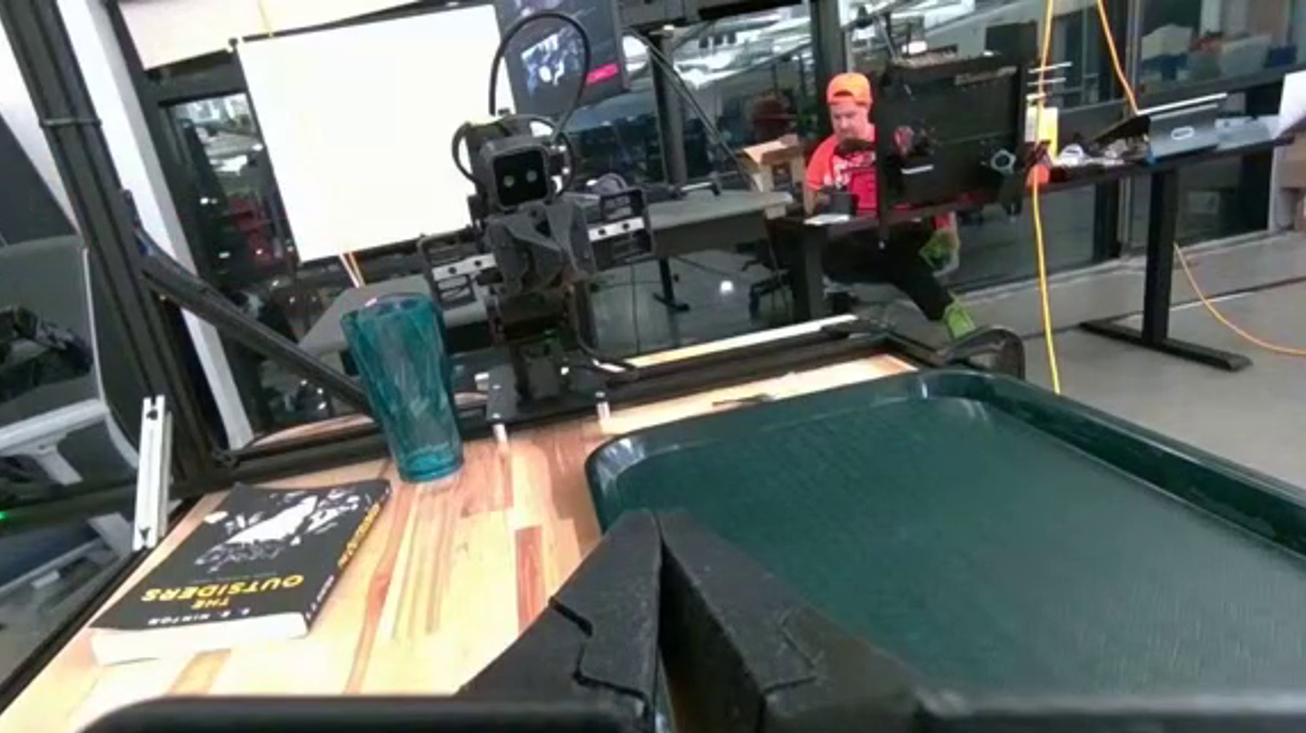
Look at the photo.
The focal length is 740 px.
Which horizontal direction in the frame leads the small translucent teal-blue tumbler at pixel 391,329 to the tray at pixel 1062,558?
right
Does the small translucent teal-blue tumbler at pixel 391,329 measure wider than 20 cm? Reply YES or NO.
NO
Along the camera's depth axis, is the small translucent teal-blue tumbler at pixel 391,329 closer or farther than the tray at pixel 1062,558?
farther
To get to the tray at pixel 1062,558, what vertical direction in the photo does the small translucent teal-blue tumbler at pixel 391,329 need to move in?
down
